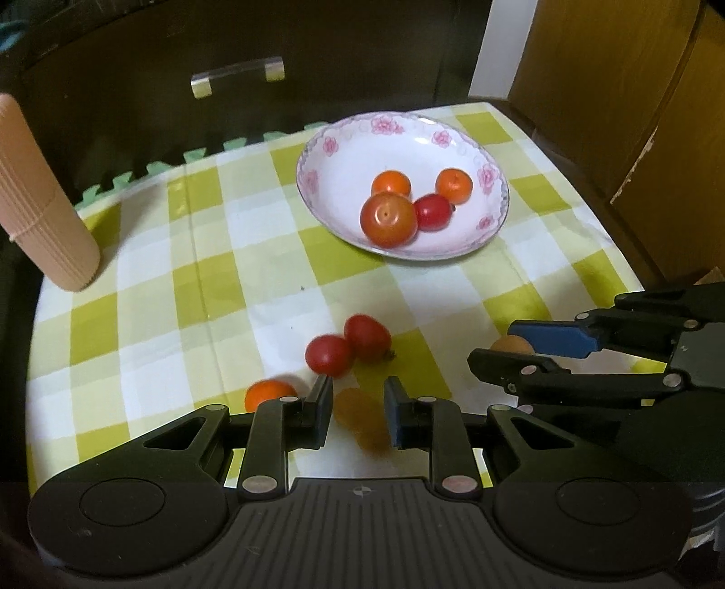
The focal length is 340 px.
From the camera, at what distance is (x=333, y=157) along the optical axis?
292 mm

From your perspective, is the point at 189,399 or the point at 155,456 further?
the point at 189,399

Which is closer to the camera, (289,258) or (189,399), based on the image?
(189,399)

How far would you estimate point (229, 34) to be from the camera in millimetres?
218

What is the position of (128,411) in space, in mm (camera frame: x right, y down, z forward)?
(-165, 75, 191)

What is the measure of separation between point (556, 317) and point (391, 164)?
0.204m

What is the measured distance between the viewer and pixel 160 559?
3.5cm

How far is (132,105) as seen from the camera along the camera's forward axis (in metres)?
0.235

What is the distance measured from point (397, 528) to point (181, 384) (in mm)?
204

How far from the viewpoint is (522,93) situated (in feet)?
2.370

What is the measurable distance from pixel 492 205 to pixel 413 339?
0.136 meters

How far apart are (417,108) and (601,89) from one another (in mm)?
528

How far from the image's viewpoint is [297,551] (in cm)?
4.3

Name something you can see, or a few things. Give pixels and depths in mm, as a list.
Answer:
- blurred brownish fruit [358,419]: 195 mm

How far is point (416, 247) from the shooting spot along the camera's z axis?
259 millimetres

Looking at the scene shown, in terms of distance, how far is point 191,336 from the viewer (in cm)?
22.4

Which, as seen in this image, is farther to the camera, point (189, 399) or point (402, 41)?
point (402, 41)

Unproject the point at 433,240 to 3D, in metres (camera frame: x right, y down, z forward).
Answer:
(0.058, -0.053, 0.265)
